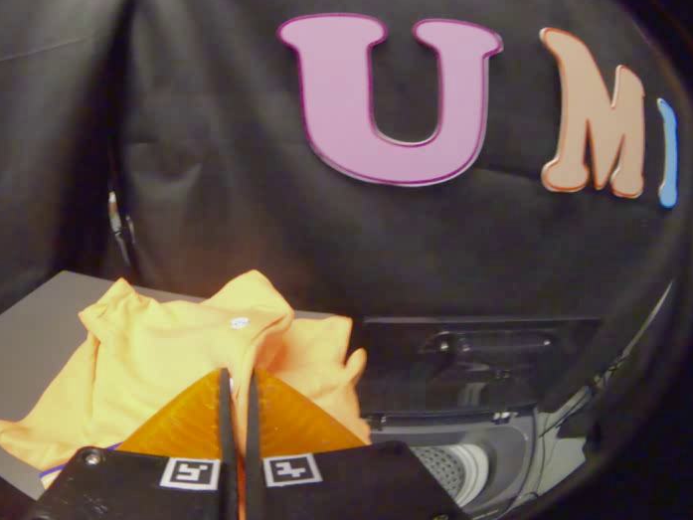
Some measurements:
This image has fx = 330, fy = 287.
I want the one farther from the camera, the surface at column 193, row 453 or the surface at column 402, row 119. The surface at column 402, row 119.
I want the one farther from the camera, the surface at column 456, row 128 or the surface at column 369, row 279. The surface at column 369, row 279.
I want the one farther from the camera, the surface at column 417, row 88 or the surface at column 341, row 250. The surface at column 341, row 250.
